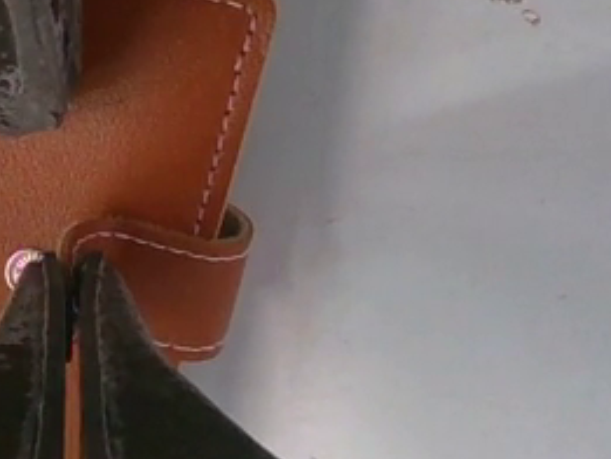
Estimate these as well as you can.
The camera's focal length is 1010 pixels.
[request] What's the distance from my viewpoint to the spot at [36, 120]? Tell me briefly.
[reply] Close to 128 mm.
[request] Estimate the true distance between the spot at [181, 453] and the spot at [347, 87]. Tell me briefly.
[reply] approx 90 mm
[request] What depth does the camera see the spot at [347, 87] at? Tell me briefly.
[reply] It's about 162 mm away.
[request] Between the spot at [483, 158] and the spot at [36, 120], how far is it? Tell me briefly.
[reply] Looks like 72 mm.
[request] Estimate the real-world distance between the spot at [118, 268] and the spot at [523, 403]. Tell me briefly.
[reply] It comes to 75 mm.
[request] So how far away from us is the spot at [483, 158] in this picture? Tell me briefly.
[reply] That's 165 mm.
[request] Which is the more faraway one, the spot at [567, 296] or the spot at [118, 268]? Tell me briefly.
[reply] The spot at [567, 296] is more distant.
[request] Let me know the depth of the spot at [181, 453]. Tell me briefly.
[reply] Maybe 83 mm.
